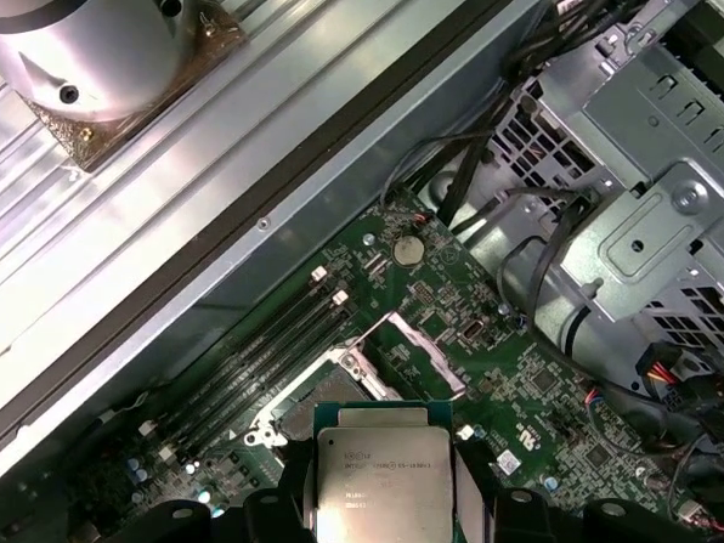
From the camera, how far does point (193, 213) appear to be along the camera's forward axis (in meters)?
0.355

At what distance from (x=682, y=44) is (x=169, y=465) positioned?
0.378 meters

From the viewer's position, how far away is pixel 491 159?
13.46 inches

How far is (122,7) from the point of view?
0.933ft

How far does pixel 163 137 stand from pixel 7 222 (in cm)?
13.5

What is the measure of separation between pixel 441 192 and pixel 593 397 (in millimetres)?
166

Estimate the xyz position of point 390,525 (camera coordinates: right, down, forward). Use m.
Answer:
(0.009, 0.078, 0.146)

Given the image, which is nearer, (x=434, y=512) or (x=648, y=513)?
(x=648, y=513)

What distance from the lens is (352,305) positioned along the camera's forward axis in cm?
30.3

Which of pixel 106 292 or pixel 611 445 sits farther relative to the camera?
pixel 106 292

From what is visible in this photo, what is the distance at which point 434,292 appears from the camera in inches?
12.67

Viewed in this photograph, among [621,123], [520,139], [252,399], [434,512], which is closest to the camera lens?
[434,512]

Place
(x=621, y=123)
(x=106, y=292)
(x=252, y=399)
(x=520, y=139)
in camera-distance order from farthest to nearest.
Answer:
1. (x=106, y=292)
2. (x=252, y=399)
3. (x=520, y=139)
4. (x=621, y=123)

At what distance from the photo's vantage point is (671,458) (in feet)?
1.001

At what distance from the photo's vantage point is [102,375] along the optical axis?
0.563ft

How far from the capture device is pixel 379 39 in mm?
364

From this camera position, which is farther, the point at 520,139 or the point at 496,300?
the point at 496,300

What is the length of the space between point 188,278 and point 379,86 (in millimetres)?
100

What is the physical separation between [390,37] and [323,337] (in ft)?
0.759

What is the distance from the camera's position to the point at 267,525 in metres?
0.096

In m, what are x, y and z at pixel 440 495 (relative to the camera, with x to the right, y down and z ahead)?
(0.024, 0.068, 0.146)

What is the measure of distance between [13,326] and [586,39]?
0.416 metres

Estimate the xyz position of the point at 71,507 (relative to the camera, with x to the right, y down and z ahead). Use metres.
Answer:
(-0.169, 0.137, 0.273)
